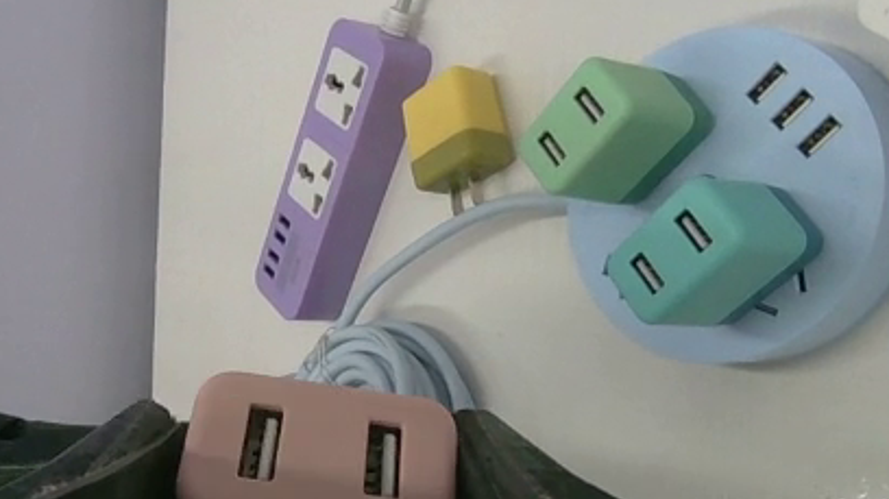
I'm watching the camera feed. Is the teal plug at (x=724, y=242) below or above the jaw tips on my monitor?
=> above
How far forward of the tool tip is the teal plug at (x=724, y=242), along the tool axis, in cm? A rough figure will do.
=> 8 centimetres
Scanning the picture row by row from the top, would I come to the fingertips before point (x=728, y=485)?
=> yes
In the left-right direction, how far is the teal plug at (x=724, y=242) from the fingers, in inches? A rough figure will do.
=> right by 4 inches
